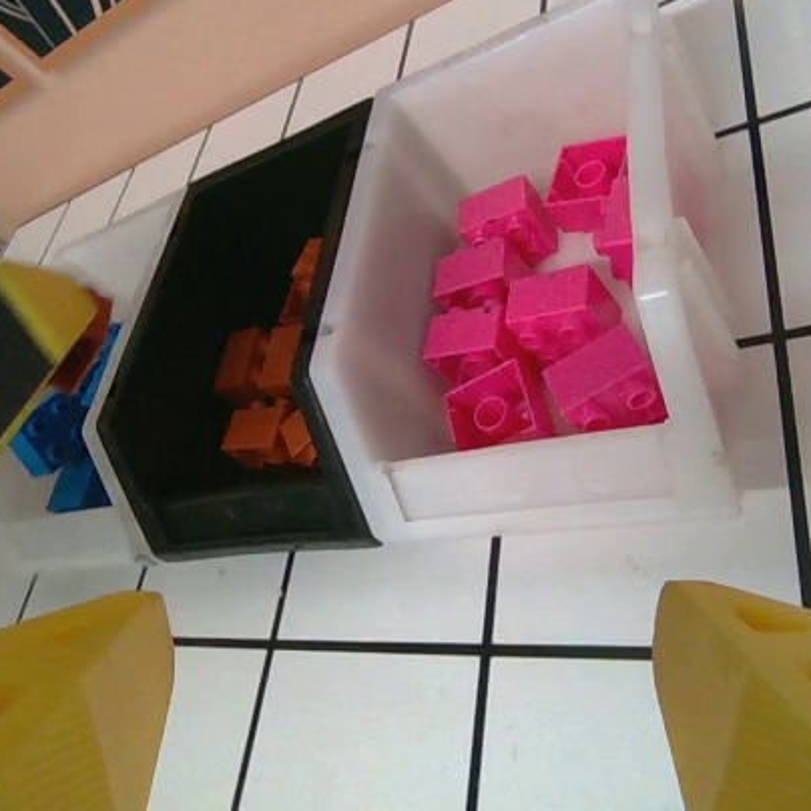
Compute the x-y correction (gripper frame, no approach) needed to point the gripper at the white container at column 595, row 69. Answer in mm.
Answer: 74 mm right and 30 mm up
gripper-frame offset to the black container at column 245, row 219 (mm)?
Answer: 77 mm left, 55 mm down and 322 mm forward
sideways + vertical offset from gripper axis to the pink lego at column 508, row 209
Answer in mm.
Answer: 44 mm right and 24 mm down
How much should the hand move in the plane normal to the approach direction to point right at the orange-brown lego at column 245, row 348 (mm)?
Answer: 72 mm left and 100 mm down
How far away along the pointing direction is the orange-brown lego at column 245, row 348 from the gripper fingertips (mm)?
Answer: 267 mm
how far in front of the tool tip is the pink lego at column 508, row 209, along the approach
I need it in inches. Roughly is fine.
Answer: 9 in
